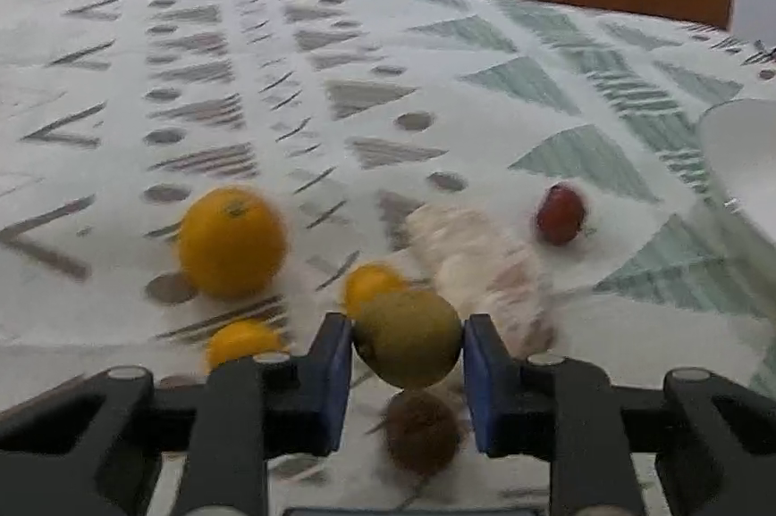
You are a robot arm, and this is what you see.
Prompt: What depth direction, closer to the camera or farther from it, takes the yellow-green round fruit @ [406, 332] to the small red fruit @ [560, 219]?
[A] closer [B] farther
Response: [B] farther

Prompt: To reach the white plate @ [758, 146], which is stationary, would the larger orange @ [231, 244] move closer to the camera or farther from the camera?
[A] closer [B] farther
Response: [B] farther

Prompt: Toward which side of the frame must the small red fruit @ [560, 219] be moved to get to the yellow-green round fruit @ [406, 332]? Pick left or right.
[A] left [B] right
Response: [A] left

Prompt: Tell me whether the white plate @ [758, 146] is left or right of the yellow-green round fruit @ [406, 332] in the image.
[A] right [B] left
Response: [A] right

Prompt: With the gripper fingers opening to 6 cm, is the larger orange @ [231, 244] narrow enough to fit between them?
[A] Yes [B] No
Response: [A] Yes

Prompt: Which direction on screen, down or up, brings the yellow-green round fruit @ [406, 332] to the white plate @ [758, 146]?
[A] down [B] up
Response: [B] up

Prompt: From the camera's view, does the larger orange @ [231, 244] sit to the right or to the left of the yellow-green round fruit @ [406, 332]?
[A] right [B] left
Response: [B] left

